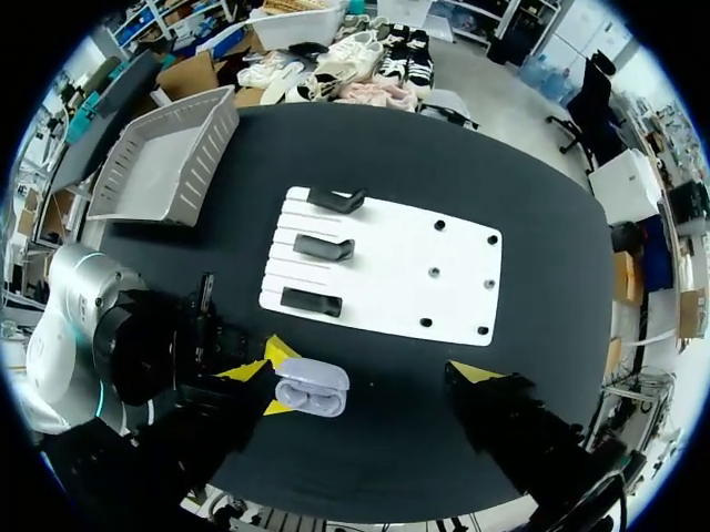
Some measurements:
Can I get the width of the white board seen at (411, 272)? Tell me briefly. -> Approximately 159 millimetres.
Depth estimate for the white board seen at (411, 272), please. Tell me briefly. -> Somewhere near 274 millimetres.
